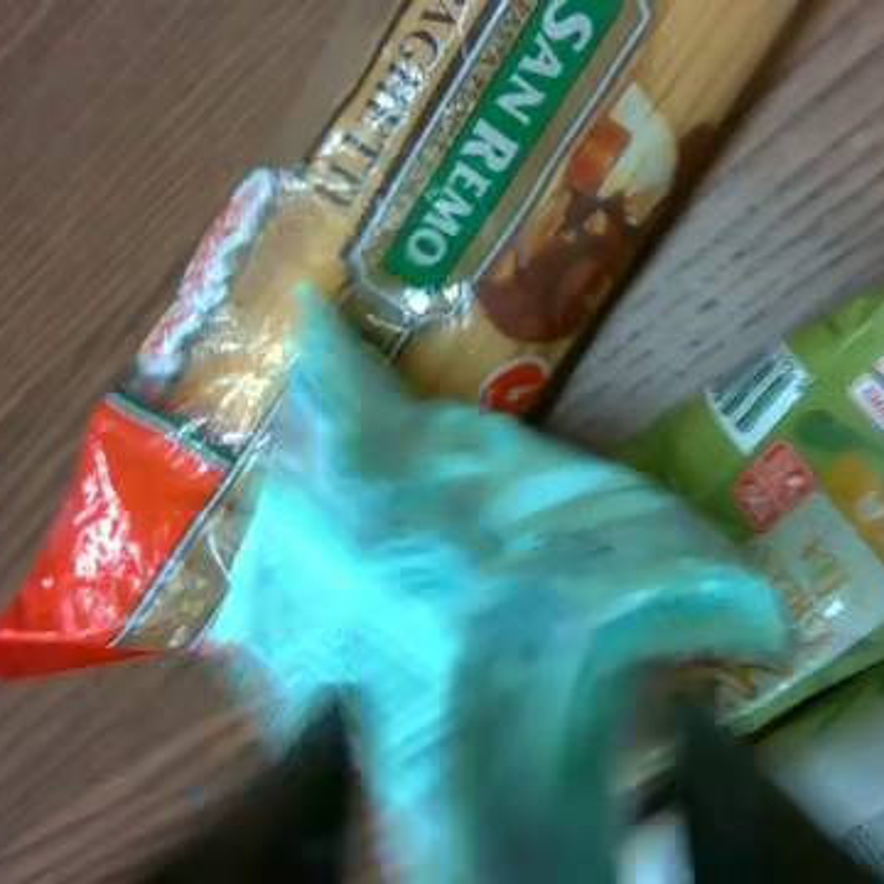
TCP correction for the green snack packet = 0.062m to the right / 0.013m up
forward gap from fingertips along the approach axis to the green snack packet = 0.048m
